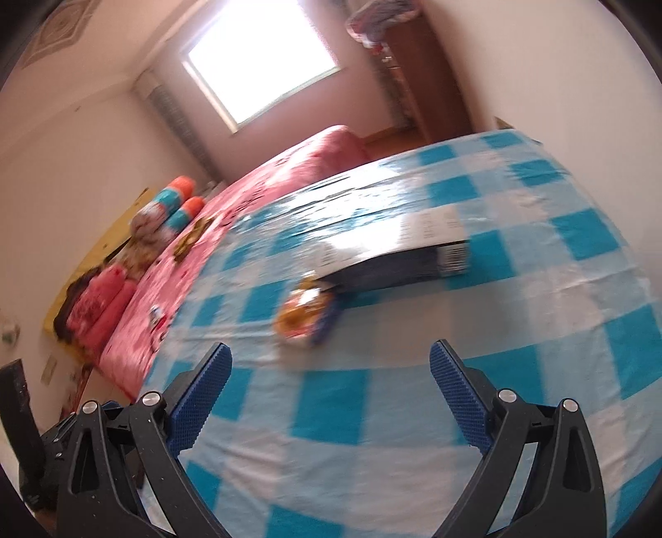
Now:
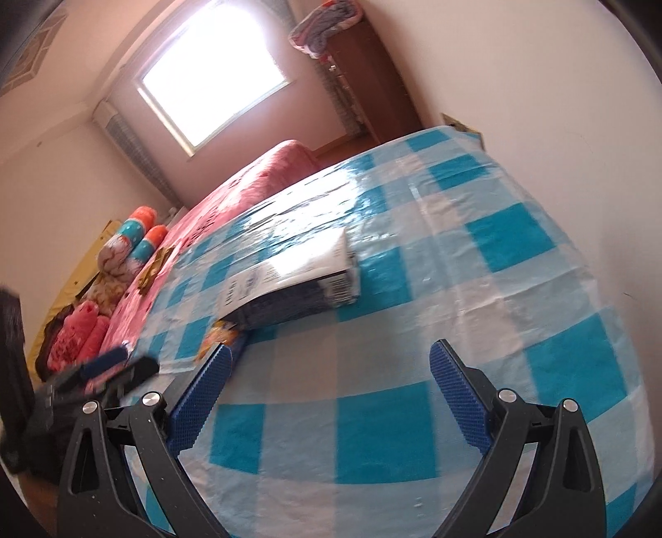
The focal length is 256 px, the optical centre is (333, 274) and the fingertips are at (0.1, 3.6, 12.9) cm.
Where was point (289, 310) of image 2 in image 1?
[397, 275]
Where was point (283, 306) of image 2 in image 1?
[392, 271]
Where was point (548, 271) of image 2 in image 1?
[615, 266]
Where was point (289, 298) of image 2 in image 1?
[401, 263]
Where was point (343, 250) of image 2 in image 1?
[458, 223]
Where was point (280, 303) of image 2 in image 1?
[390, 267]
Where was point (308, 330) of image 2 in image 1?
[415, 296]
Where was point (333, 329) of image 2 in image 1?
[443, 297]
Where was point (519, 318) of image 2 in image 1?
[598, 298]
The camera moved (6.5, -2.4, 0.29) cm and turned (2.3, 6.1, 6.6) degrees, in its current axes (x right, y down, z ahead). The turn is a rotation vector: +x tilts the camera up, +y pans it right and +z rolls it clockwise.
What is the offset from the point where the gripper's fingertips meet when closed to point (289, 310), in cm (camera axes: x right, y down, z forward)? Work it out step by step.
Match in image 1: (397, 275)
Lens distortion: small
Without the rotation = (397, 275) rotated by (-2.3, -6.1, -6.6) degrees = (369, 279)
Parallax in x = 369 - 289 = 80 px
Pixels from centre = 369 - 333 = 36 px
Depth = (focal length * move right - pixels from centre * move ahead) / parallax = (256 * 6.5 - 36 * 0.29) / 80 = (1664 - 10.44) / 80 = 1653.56 / 80 = 20.7 cm
Right of the camera = (x - centre x) * depth / focal length = (289 - 333) * 20.7 / 256 = -3.6 cm
Down from the camera = (y - centre y) * depth / focal length = (310 - 274) * 20.7 / 256 = 2.9 cm
Offset = (right, down, depth) - fingertips = (-3.6, 2.9, 20.7) - (0.1, 3.6, 12.9) = (-3.7, -0.7, 7.8) cm
If I closed now, would that point be between the fingertips? no
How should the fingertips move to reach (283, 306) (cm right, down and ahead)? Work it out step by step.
Match in image 1: (392, 271)
Lens distortion: small
Without the rotation = (392, 271) rotated by (-2.3, -6.1, -6.6) degrees = (364, 276)
Parallax in x = 364 - 283 = 81 px
Pixels from centre = 364 - 333 = 31 px
Depth = (focal length * move right - pixels from centre * move ahead) / parallax = (256 * 6.5 - 31 * 0.29) / 81 = (1664 - 8.99) / 81 = 1655.01 / 81 = 20.4 cm
Right of the camera ≈ -4.1 cm
Down from the camera ≈ 2.7 cm
Offset = (right, down, depth) - fingertips = (-4.1, 2.7, 20.4) - (0.1, 3.6, 12.9) = (-4.2, -0.9, 7.5) cm
If I closed now, would that point be between the fingertips? no
